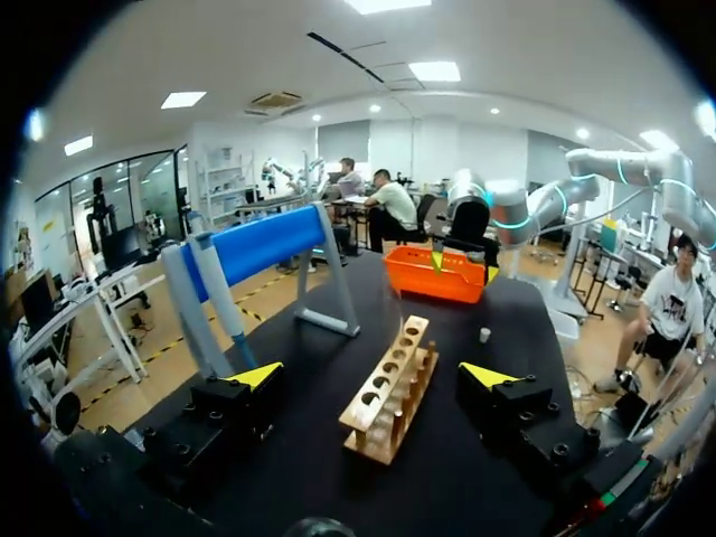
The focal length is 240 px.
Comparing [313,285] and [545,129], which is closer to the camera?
[313,285]

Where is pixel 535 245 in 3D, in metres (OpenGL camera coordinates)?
(3.324, 0.696, -3.914)

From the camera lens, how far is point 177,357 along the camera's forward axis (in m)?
1.291

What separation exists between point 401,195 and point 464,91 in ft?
7.712

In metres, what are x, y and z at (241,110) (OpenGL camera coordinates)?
(-2.409, 3.181, -3.099)

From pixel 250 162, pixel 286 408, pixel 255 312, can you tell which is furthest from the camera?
pixel 250 162

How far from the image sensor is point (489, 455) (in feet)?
0.774

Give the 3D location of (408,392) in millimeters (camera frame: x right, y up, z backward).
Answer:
(54, -155, -300)

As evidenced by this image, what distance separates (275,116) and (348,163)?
2.679m

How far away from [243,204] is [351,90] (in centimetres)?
311.3

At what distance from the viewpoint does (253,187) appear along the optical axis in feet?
14.316

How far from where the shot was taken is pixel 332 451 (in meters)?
0.262

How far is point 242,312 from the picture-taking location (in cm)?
188.1

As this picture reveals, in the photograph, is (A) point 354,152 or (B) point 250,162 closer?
(B) point 250,162

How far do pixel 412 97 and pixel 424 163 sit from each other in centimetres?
174.7

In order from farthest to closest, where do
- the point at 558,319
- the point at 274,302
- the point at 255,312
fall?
the point at 274,302 → the point at 255,312 → the point at 558,319

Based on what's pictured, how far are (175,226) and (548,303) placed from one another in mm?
6845

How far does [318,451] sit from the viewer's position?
26.0 cm

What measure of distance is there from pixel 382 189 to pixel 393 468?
252.4cm

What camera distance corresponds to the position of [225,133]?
3.443m

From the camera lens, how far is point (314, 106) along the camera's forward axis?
3.574 meters

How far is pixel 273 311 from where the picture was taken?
192.7cm

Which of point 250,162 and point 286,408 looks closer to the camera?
point 286,408
